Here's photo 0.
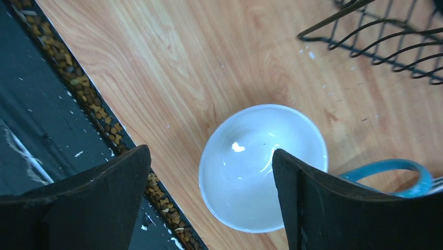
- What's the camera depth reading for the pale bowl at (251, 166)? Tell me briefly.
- The camera is 24.4 centimeters from the pale bowl at (251, 166).
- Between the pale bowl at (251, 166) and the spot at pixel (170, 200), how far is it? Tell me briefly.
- 10.4 centimeters or so.
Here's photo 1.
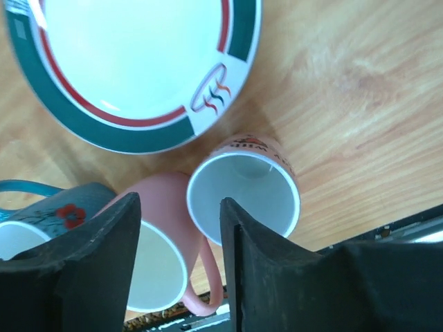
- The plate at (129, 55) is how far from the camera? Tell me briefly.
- That's 23.2 centimeters.
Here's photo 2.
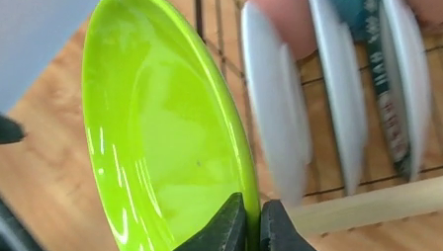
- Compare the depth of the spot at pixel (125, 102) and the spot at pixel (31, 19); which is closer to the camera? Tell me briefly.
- The spot at pixel (125, 102).
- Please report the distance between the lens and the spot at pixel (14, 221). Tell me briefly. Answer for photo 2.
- Depth: 63.1 centimeters.
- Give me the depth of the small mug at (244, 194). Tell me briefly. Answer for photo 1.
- Looks like 24.9 centimeters.
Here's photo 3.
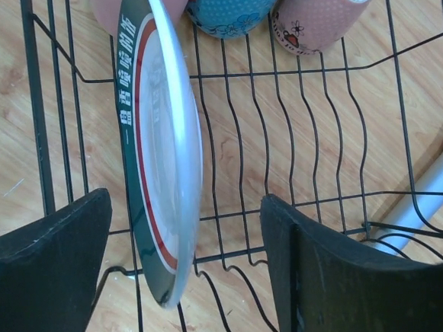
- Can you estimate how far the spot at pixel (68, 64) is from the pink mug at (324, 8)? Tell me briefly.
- I'd say 22.8 centimeters.
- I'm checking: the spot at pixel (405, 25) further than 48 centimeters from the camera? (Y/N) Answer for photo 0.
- N
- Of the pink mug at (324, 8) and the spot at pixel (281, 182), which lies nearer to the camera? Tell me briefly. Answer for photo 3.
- That would be the pink mug at (324, 8).
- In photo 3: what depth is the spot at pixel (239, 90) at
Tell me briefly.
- Approximately 33.2 centimeters.
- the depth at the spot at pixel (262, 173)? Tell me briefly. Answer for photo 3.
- Around 34.0 centimeters.
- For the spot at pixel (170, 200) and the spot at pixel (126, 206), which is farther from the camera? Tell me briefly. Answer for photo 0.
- The spot at pixel (170, 200) is the farther one.
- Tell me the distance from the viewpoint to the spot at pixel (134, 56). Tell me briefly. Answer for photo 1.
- 23.2 centimeters, roughly.
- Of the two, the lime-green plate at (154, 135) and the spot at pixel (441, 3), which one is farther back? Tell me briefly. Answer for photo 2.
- My answer is the spot at pixel (441, 3).
